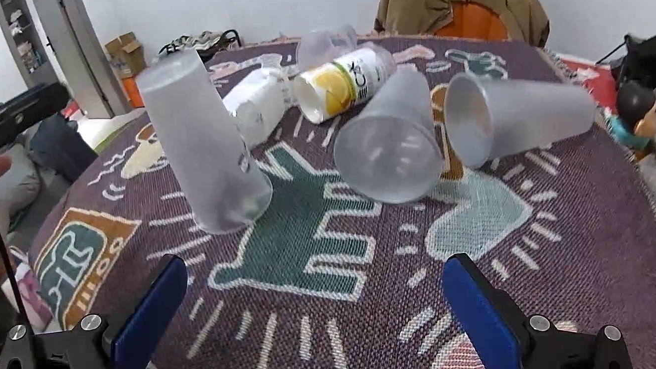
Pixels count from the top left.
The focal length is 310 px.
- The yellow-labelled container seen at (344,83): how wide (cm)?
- Maybe 5.9 centimetres.
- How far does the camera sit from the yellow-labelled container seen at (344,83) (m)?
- 0.343 metres from the camera.
